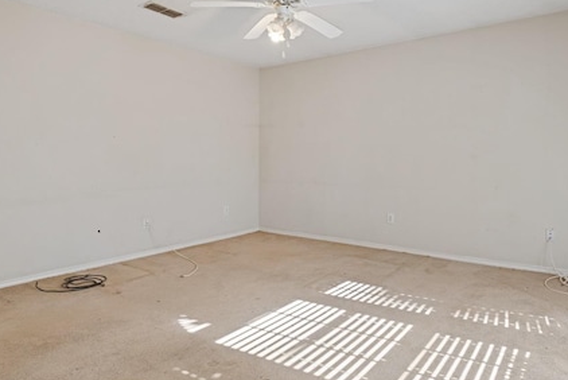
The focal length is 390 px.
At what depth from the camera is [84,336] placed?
2.50 metres

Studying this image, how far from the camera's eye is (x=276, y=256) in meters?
4.42

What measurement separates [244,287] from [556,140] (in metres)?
3.17

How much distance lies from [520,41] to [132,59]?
3996 millimetres

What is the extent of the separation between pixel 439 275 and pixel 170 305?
240cm

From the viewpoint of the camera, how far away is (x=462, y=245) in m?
4.16

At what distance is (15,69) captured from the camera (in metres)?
3.40

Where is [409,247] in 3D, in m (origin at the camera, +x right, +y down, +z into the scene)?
(1.46, 0.65, 4.54)

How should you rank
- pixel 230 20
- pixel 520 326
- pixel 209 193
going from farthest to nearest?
pixel 209 193
pixel 230 20
pixel 520 326

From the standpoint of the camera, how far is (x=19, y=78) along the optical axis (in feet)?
11.2

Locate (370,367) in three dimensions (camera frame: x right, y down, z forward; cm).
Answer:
(46, 93, 212)

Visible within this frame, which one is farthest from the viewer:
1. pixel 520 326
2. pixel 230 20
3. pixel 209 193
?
pixel 209 193

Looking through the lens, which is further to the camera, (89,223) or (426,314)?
(89,223)

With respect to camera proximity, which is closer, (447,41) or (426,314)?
(426,314)

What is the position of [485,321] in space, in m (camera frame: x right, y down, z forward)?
(1.36, 0.88, 2.66)

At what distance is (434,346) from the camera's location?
2330mm

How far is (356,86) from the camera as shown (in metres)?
4.84

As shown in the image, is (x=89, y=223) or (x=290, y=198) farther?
(x=290, y=198)

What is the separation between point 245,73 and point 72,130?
2563 millimetres

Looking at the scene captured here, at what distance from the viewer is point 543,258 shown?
370cm

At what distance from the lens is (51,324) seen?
2685mm

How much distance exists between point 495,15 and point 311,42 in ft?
6.27

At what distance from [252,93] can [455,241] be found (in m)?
3.39
